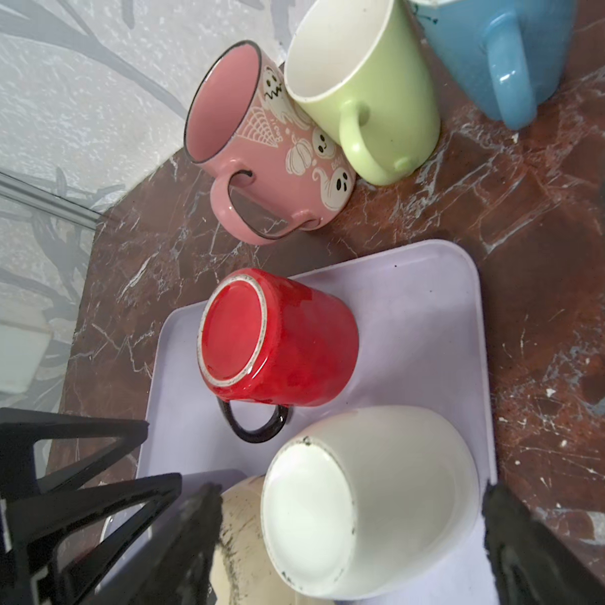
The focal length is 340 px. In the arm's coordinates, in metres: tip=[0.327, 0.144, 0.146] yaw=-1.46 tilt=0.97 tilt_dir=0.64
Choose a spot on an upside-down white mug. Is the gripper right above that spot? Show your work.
Upside-down white mug: pixel (368, 503)
Where the gripper would land: (450, 471)
Offset right in the picture ≈ -0.013 m
Offset up in the picture ≈ -0.006 m
Picture right, in the arm's axes = (cos(yaw), sin(yaw)) = (cos(-1.46), sin(-1.46)) = (0.111, -0.994)
Picture up, in the arm's axes = (-sin(yaw), cos(yaw)) = (0.994, 0.111)
Move = offset right · picture right + offset up · picture up = -0.013 · (0.111, -0.994) + (-0.006) · (0.994, 0.111) = (-0.007, 0.012) m
New position = tip + move = (0.327, 0.144) + (-0.007, 0.012) = (0.320, 0.156) m
Distance to move = √((-0.007)² + 0.012²) = 0.014 m
Lined up (within 0.02 m)? 0.014 < 0.02, so yes
